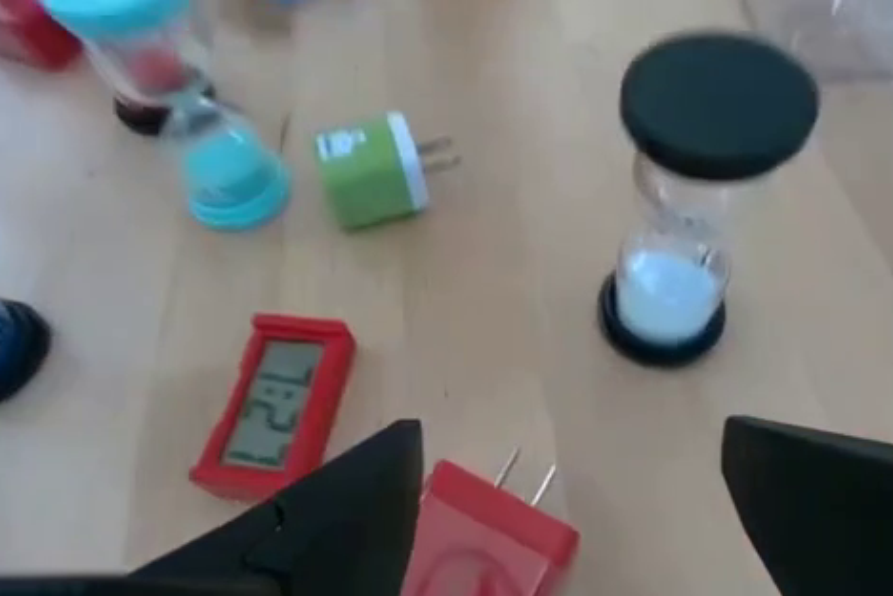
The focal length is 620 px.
Prompt: Which horizontal direction in the image must a gripper holding the teal timer located at (201, 115) go to deliver it to the green plug located at (369, 170), left or right? Format: JSON
Response: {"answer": "right"}

Prompt: With a barrier placed midway between the red clock and the red plug located at (468, 572), which side of it in the image, right or left, would the arm reach to grab the red clock? Format: JSON
Response: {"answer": "left"}

Prompt: If a robot misplaced the white-sand timer located at (697, 211) onto the red clock's location, which direction in the image fixes it, left or right? Format: JSON
Response: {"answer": "right"}

Prompt: Would cropping away the right half of this picture keep the white-sand timer located at (697, 211) in view? Format: JSON
Response: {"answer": "no"}

Prompt: Would pushing the red plug located at (468, 572) to the right, as seen from the camera, move it toward the teal timer located at (201, 115)? Format: JSON
Response: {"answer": "no"}

